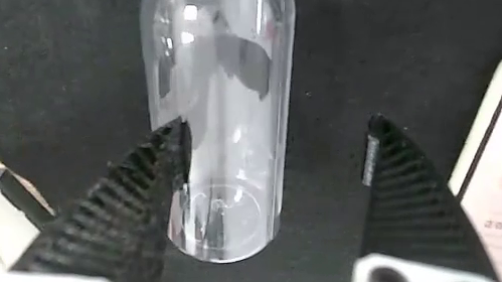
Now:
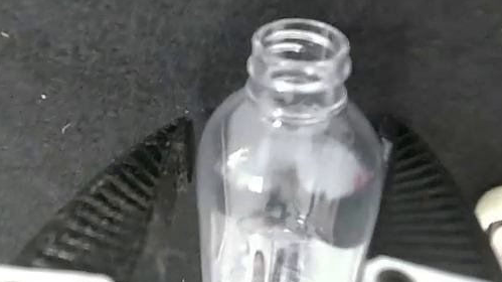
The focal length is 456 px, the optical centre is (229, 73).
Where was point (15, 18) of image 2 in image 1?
out of view
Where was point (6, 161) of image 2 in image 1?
out of view
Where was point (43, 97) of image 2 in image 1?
out of view
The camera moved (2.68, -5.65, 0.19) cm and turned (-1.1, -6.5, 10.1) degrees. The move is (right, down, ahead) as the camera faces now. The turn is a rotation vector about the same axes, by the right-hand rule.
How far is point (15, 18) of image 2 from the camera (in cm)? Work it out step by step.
Same point in image 1: out of view, so can't triangulate
Estimated depth ≈ 11.7 cm
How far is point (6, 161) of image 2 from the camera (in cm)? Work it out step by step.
Same point in image 1: out of view, so can't triangulate
Estimated depth ≈ 14.7 cm
